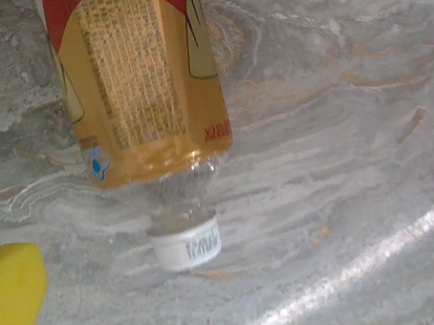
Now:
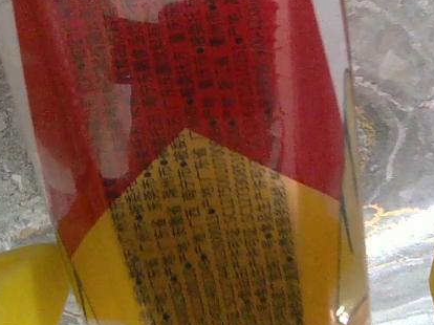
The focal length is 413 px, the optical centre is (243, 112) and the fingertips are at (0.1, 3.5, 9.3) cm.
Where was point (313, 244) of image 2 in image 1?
[168, 26]
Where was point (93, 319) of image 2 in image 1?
[68, 81]
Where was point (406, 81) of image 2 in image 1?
[257, 2]
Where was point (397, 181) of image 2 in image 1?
[261, 64]
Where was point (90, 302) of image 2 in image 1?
[67, 73]
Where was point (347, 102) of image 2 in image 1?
out of view
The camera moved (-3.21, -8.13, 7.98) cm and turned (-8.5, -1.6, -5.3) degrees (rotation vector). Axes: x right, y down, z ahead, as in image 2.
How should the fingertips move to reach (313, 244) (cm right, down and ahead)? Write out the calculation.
Same point in image 1: (168, 26)
Lens distortion: small
With the camera's turn undone = (168, 26) rotated by (8.5, 1.6, 5.3) degrees = (188, -46)
Disparity in y = -46 - 244 = -290 px
Pixels from centre = -46 - 112 = -158 px
Depth = (focal length · move down - pixels from centre · move ahead) / disparity = (413 · (-8.13) - (-158) · 7.98) / (-290) = (-3357.69 - (-1260.84)) / (-290) = -2096.85 / (-290) = 7.2 cm
Right of the camera = (x - centre x) · depth / focal length = (313 - 243) · 7.2 / 413 = 1.2 cm
Down from the camera = (y - centre y) · depth / focal length = (244 - 112) · 7.2 / 413 = 2.3 cm
From the fingertips = (right, down, depth) - fingertips = (1.2, 2.3, 7.2) - (0.1, 3.5, 9.3) = (1.1, -1.2, -2.1) cm
Between the fingers? no
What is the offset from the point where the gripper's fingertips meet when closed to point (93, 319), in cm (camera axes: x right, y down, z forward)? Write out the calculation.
Same point in image 1: (68, 81)
Lens distortion: small
With the camera's turn undone = (68, 81) rotated by (8.5, 1.6, 5.3) degrees = (84, 3)
Disparity in y = 3 - 319 = -316 px
Pixels from centre = 3 - 112 = -109 px
Depth = (focal length · move down - pixels from centre · move ahead) / disparity = (413 · (-8.13) - (-109) · 7.98) / (-316) = (-3357.69 - (-869.82)) / (-316) = -2487.87 / (-316) = 7.9 cm
Right of the camera = (x - centre x) · depth / focal length = (93 - 243) · 7.9 / 413 = -2.9 cm
Down from the camera = (y - centre y) · depth / focal length = (319 - 112) · 7.9 / 413 = 4.0 cm
From the fingertips = (right, down, depth) - fingertips = (-2.9, 4.0, 7.9) - (0.1, 3.5, 9.3) = (-3.0, 0.5, -1.4) cm
Between the fingers? maybe
